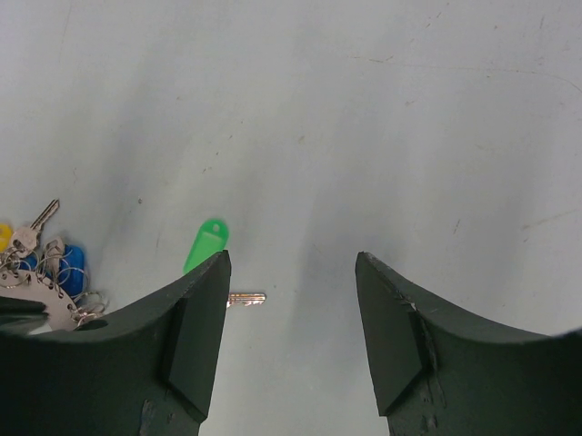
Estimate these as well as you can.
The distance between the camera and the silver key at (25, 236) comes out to 28.9 centimeters.
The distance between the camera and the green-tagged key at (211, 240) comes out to 25.4 centimeters.
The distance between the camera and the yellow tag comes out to 29.6 centimeters.
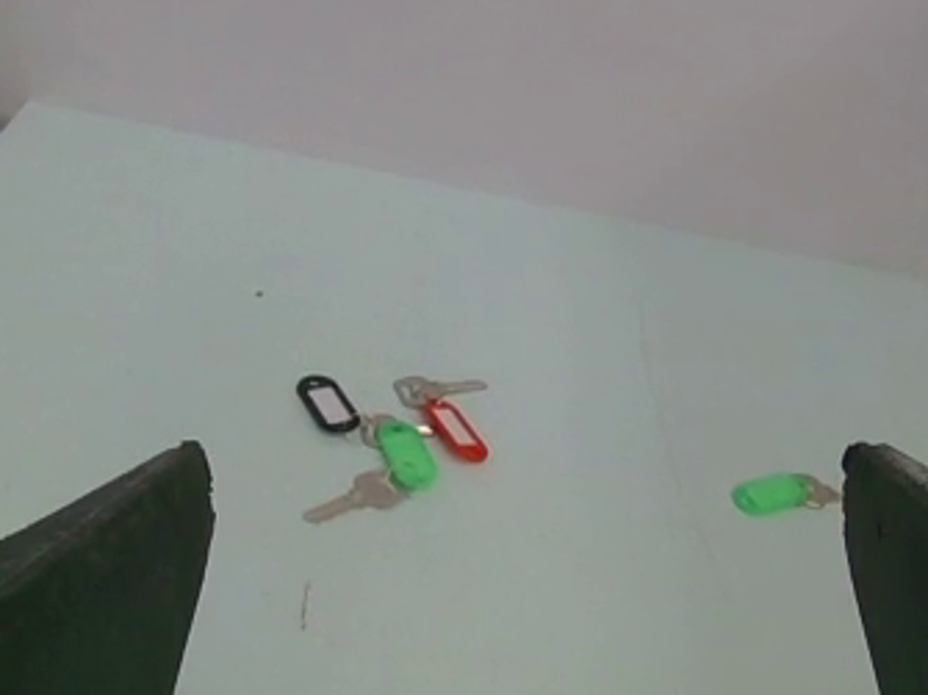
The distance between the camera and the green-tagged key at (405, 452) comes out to 55.0 centimeters.
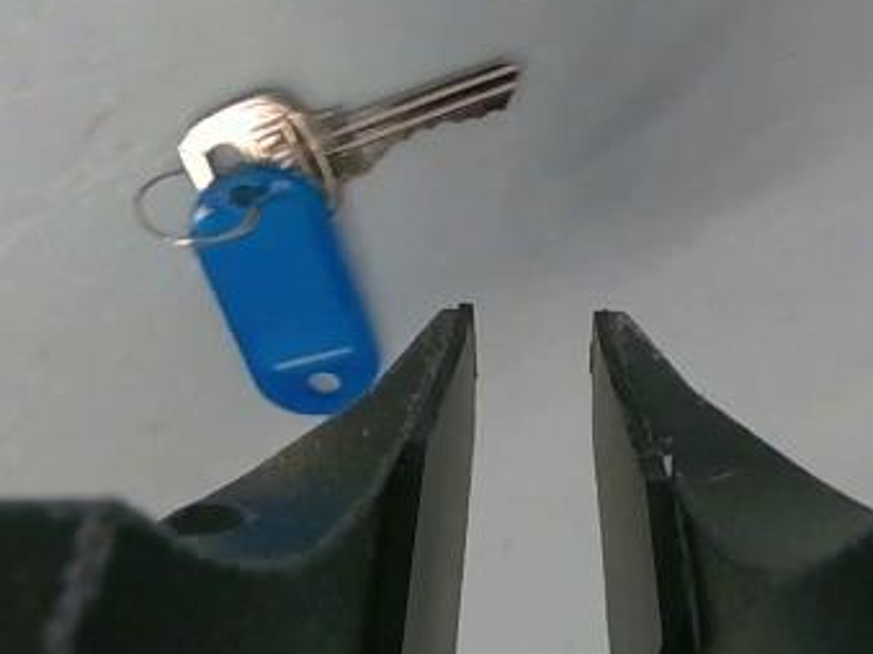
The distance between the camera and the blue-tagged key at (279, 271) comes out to 16.5 centimeters.
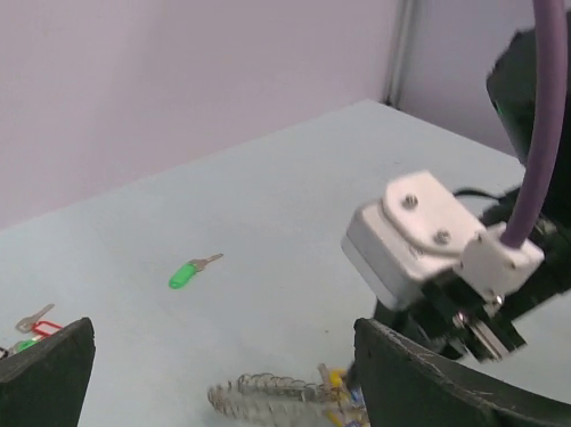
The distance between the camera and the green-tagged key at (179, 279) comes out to 58.2 centimeters.
